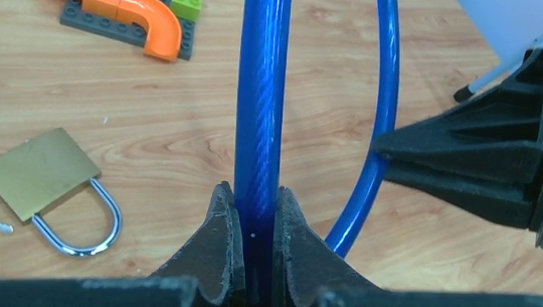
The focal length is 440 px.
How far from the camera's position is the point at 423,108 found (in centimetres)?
58.9

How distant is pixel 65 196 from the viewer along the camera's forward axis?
0.322m

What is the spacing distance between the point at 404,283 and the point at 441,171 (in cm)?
23.4

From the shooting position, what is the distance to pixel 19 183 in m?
0.305

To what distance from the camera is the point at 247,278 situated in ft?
0.253

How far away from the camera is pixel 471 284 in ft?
1.513

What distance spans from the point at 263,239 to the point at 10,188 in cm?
27.2

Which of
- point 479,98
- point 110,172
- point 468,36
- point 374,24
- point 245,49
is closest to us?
point 245,49

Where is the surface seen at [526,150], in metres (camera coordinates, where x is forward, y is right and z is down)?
(0.195, 0.114, -0.001)

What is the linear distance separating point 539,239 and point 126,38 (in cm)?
38.0

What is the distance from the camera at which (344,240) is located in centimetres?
20.7

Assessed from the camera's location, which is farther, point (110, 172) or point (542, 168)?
point (110, 172)

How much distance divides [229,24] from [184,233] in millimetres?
266

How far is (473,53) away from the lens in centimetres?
72.9

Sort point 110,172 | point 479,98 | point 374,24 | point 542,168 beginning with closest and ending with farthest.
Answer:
point 542,168 → point 479,98 → point 110,172 → point 374,24

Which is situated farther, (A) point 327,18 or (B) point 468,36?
(B) point 468,36

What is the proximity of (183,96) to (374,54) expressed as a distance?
0.300 meters

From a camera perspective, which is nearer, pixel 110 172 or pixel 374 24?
pixel 110 172

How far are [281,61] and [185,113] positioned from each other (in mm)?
319

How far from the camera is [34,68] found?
1.221ft

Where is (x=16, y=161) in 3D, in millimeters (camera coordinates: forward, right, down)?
(311, -185, 6)

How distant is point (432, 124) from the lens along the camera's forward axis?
235mm

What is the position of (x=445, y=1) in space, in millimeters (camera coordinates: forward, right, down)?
(786, 316, -276)
